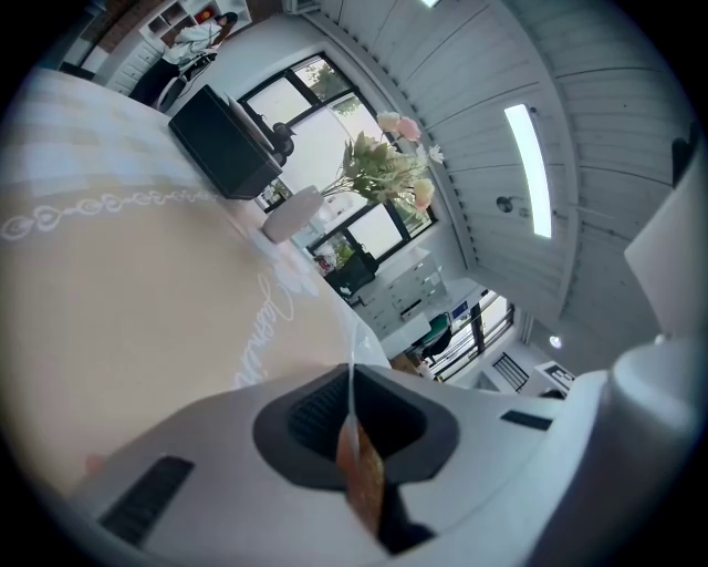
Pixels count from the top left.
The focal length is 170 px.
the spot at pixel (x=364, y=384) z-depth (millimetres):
90
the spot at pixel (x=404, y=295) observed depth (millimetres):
2318
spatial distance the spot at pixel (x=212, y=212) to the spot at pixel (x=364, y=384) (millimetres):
243
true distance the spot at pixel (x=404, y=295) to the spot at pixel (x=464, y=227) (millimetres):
1581
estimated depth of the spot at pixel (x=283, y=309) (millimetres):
187
